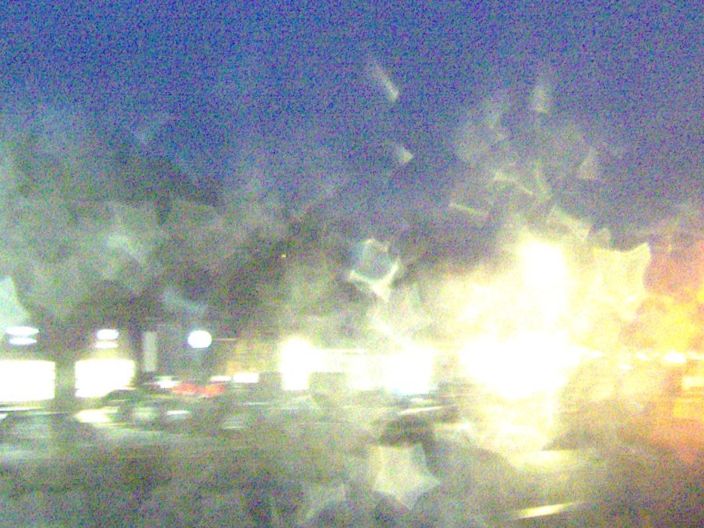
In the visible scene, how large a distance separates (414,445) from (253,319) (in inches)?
1015

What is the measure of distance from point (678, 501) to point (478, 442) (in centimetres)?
417

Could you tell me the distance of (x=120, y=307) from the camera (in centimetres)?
2834

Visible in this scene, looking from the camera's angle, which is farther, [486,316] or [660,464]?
[486,316]

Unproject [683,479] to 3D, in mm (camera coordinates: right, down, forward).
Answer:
(3244, 2039, 7759)

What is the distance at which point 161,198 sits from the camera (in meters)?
29.8

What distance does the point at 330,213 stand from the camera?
37727 millimetres

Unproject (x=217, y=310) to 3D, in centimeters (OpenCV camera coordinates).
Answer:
(-615, 204, 3548)

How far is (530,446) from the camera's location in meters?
11.3

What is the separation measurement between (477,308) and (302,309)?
11416mm

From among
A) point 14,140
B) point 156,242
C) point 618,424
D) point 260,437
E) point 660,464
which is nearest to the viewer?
point 660,464

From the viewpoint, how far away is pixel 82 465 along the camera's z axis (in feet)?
26.7

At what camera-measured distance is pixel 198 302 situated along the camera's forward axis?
35390 mm

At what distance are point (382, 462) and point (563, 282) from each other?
4951cm

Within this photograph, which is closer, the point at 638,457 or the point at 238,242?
the point at 638,457

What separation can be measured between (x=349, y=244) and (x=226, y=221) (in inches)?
236

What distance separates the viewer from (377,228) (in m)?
42.6

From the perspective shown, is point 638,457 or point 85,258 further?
point 85,258

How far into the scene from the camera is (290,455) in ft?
30.2

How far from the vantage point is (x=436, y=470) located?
26.7ft

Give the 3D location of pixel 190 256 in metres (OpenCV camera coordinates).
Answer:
(-7.68, -0.35, 37.09)

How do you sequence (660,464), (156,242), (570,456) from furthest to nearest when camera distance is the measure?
1. (156,242)
2. (570,456)
3. (660,464)

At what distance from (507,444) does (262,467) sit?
12.9ft
